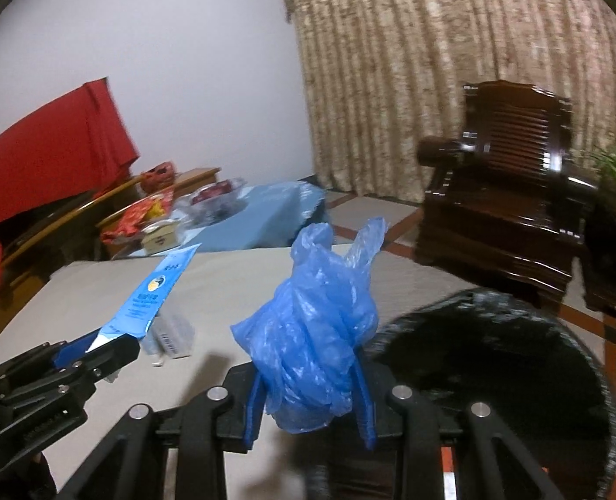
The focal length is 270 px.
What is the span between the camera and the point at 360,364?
90mm

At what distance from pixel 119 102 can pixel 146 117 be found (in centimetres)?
24.9

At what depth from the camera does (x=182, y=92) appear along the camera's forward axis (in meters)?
1.585

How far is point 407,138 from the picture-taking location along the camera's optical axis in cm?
186.5

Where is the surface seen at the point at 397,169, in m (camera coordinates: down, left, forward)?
(-0.673, -0.722, 2.043)

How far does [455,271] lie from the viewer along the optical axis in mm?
1178

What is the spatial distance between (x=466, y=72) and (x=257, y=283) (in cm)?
184.0

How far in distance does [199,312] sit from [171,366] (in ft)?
0.386

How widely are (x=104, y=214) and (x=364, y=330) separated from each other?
5.418 ft

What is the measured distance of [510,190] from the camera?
1.193m

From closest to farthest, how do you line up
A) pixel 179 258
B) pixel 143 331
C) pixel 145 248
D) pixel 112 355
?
pixel 112 355 → pixel 143 331 → pixel 179 258 → pixel 145 248

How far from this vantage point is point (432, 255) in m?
1.225

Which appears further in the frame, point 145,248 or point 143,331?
point 145,248

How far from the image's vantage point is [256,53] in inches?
73.61

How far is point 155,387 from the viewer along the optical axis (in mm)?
285

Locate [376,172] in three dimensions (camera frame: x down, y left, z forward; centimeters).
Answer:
(-67.1, -58.5, 219.5)

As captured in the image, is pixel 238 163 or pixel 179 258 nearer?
pixel 179 258

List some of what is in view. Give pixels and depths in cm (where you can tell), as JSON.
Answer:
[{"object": "red cloth", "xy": [43, 152]}, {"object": "black bag", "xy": [505, 369], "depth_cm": 23.6}, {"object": "blue-clothed side table", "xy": [256, 213], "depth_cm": 82.5}, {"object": "crumpled blue plastic bag", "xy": [313, 326], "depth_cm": 9.7}, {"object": "dark wooden armchair", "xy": [505, 195], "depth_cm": 111.0}]
